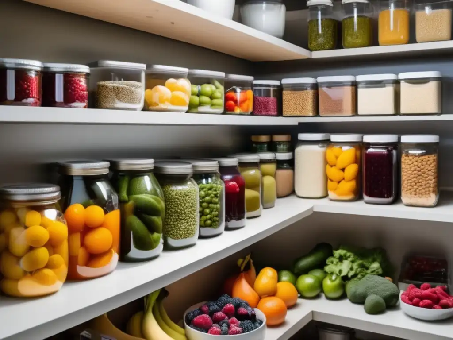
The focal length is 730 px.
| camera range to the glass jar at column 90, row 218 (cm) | 117.2 |
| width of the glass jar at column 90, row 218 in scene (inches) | 3.4 |
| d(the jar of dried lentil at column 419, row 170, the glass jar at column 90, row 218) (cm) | 85.3 |
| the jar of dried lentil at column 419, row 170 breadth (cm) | 8.4 |
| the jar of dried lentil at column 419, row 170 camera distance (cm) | 170.1 |
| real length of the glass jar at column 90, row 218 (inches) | 7.4 |
